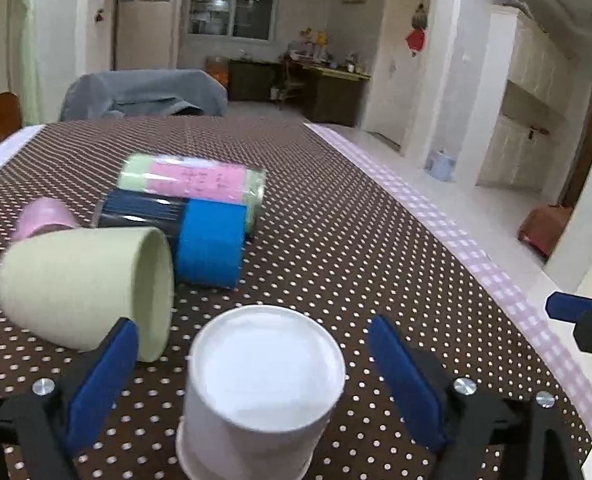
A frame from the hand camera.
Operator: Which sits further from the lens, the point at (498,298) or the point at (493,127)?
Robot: the point at (493,127)
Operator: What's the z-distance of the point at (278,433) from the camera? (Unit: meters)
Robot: about 0.08 m
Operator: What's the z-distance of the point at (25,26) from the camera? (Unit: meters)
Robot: about 1.16 m
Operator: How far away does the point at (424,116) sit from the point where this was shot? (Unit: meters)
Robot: about 3.01 m
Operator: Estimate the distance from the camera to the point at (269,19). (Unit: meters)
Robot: about 4.15 m
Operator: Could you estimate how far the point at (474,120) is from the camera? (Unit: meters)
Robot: about 2.91 m
